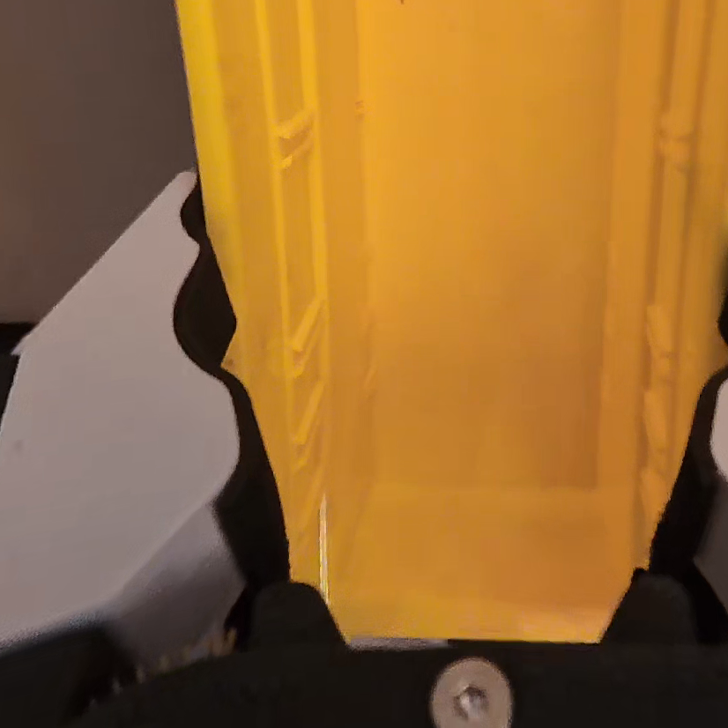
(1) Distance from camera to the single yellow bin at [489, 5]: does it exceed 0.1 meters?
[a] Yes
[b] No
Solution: a
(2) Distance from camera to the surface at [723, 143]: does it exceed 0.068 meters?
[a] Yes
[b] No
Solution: a
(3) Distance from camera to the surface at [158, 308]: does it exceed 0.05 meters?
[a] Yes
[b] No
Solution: a
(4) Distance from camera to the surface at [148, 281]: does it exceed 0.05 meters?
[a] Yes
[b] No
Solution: a
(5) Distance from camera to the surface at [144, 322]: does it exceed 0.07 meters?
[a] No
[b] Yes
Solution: b
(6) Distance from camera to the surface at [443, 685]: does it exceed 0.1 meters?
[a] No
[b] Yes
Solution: a
